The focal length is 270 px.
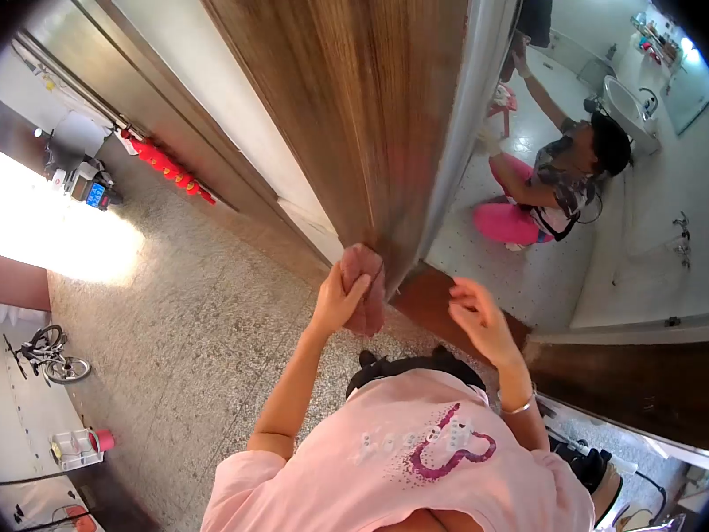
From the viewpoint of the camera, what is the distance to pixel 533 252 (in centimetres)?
145.8

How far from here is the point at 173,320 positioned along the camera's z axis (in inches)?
64.38

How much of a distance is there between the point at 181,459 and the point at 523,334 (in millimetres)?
2559

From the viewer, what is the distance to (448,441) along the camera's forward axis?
22.0 cm

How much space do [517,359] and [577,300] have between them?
5.010 feet

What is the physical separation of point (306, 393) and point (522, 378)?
336 mm

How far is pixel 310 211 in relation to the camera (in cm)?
56.1

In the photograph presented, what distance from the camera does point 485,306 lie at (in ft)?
1.169

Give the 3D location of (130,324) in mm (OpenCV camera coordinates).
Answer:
(-1944, 467, 1733)

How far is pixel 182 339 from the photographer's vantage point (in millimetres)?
1578

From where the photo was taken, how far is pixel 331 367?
143.8cm

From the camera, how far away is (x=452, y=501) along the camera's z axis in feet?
0.488

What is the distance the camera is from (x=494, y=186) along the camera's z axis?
5.234 ft

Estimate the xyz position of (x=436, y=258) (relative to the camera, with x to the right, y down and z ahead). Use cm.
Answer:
(46.3, -4.6, 150.6)

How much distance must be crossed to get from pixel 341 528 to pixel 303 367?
0.890 ft

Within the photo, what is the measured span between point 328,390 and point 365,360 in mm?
271

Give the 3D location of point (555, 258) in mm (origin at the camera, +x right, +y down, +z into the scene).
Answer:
(1280, -68, 1399)

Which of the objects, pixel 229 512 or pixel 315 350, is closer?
pixel 229 512

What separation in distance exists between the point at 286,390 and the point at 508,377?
1.087 ft
